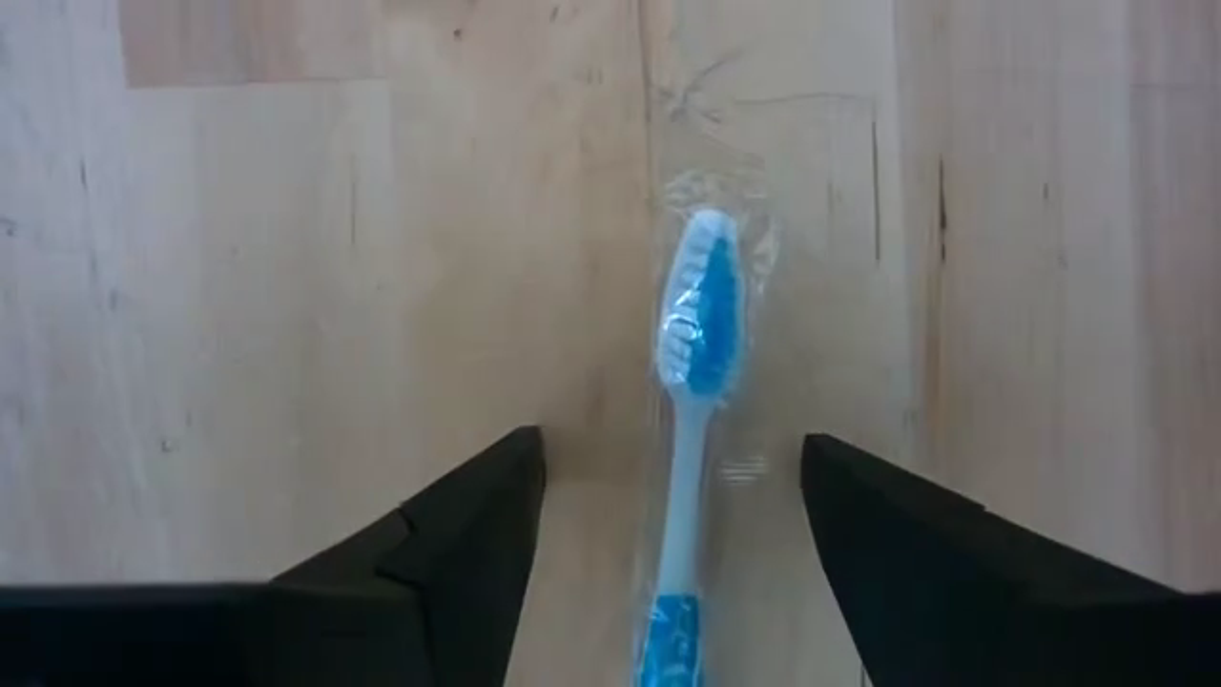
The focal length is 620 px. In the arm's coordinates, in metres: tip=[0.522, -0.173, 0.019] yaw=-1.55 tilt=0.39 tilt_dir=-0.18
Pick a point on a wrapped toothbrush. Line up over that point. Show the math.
Wrapped toothbrush: pixel (699, 325)
Where the gripper would land: (673, 456)
Offset right in the picture: about 0.003 m
Offset up in the picture: about 0.023 m
Picture right, in the arm's axes = (cos(yaw), sin(yaw)) = (cos(-1.55), sin(-1.55)) = (0.021, -1.000)
Picture up, in the arm's axes = (-sin(yaw), cos(yaw)) = (1.000, 0.021)
Move = offset right * picture right + offset up * picture up = 0.003 * (0.021, -1.000) + 0.023 * (1.000, 0.021) = (0.023, -0.003) m
New position = tip + move = (0.522, -0.173) + (0.023, -0.003) = (0.545, -0.176) m
Length of the move = sqrt(0.023^2 + (-0.003)^2) = 0.023 m
Lined up before moving (within 0.02 m)? 0.023 >= 0.02, so no
